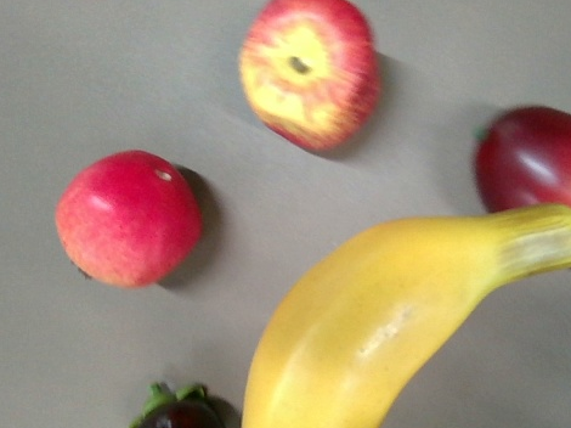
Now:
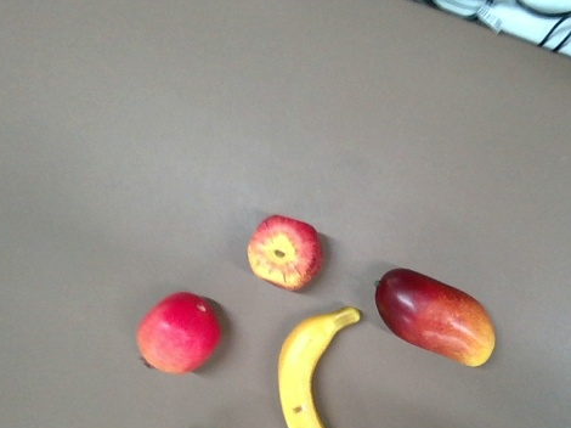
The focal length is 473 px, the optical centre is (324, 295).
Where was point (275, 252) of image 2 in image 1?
[290, 62]
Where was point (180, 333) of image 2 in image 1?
[122, 216]
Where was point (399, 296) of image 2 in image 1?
[524, 157]
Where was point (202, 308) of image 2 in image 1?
[165, 176]
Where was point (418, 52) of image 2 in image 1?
out of view
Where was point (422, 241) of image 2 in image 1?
[562, 63]
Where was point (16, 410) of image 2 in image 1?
out of view
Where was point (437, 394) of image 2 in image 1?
[561, 339]
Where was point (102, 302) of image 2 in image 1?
[24, 173]
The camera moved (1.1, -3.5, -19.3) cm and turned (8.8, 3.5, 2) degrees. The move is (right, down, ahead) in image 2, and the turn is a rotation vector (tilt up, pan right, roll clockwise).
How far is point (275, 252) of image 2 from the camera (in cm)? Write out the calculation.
Same point in image 1: (290, 62)
Lens distortion: small
With the camera's turn undone = (290, 62) rotated by (-8.8, -3.5, -2) degrees = (257, 147)
Shift in y = 147 − 252 = -105 px
Pixels from centre = 147 − 295 = -148 px
Depth = (focal length × move down − pixels from centre × move ahead) ÷ shift = (473 × (-3.5) − (-148) × (-19.3)) ÷ (-105) = (-1655.5 − 2856.4) ÷ (-105) = -4511.9 ÷ (-105) = 43.0 cm
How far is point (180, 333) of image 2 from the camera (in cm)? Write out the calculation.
Same point in image 1: (122, 216)
Lens distortion: small
With the camera's turn undone = (122, 216) rotated by (-8.8, -3.5, -2) degrees = (88, 296)
Shift in x = 88 − 180 = -92 px
Pixels from centre = 88 − 324 = -236 px
Depth = (focal length × move right − pixels from centre × move ahead) ÷ shift = (473 × 1.1 − (-236) × (-19.3)) ÷ (-92) = (520.3 − 4554.8) ÷ (-92) = -4034.5 ÷ (-92) = 43.9 cm
